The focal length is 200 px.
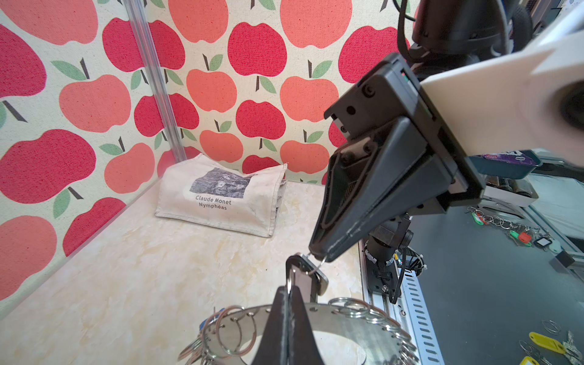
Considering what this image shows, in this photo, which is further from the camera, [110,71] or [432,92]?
[110,71]

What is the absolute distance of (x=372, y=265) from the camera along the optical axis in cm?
49.9

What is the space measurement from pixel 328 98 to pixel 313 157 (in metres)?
0.21

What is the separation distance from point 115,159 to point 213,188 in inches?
12.97

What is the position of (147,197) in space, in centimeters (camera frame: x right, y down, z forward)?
(-46.8, 6.0, 68.1)

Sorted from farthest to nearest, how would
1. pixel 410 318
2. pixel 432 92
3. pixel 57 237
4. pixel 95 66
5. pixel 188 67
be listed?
1. pixel 188 67
2. pixel 95 66
3. pixel 57 237
4. pixel 410 318
5. pixel 432 92

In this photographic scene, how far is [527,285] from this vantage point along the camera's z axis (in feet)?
1.56

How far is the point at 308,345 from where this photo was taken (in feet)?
0.20

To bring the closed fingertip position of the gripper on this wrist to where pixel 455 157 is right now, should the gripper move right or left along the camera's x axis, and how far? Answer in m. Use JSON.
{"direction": "right", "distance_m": 0.106}

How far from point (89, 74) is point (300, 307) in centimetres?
76.8

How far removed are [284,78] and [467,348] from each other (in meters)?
0.73

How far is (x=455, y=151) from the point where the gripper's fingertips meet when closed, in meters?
0.13

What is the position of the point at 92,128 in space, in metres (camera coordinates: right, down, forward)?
(-0.539, -0.128, 0.564)

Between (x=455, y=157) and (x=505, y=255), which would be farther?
(x=505, y=255)

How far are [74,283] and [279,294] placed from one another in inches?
24.74

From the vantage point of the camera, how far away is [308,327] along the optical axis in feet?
0.22

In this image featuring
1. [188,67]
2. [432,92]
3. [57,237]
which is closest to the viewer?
[432,92]

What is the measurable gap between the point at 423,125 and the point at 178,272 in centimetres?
55.0

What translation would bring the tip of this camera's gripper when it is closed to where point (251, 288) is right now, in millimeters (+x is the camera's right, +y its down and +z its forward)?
(-80, 180, 363)

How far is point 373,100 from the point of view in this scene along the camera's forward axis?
0.12 m

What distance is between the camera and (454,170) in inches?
4.89

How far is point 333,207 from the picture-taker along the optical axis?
0.13m

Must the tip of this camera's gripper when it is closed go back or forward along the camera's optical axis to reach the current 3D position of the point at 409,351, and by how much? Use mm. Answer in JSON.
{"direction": "forward", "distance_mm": 34}

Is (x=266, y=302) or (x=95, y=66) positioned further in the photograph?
(x=95, y=66)

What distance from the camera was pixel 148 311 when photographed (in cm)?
41.7

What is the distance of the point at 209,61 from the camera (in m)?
0.67

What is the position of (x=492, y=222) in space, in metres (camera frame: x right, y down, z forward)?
(0.622, 0.124, 0.618)
